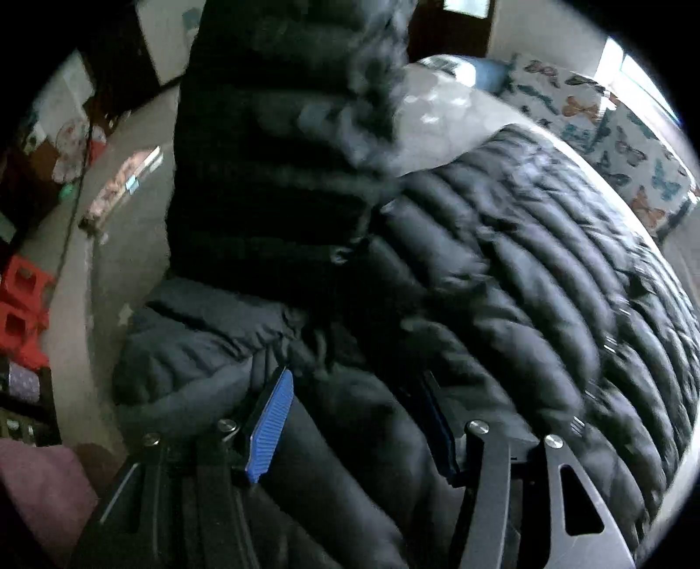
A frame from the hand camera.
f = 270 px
1. Give a pixel on the black puffer jacket, and its distance along the optical axis in centimeters.
(525, 280), 13.8 centimetres
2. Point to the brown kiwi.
I don't see a brown kiwi.
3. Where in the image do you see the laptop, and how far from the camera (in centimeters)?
There isn't a laptop in this view.
4. Compute the depth of the spot at pixel (412, 105) in camera coordinates. Give it in centimeters.
I'd say 30.3 centimetres.
